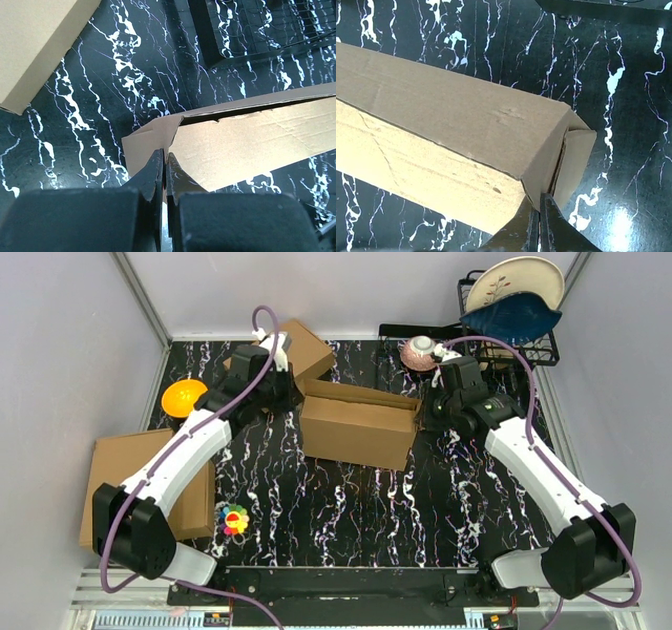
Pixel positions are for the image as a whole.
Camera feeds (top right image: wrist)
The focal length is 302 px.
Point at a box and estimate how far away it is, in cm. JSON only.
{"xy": [432, 126], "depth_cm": 14.0}
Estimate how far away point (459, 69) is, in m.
0.354
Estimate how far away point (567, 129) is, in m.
0.150
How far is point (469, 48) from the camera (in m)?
0.347
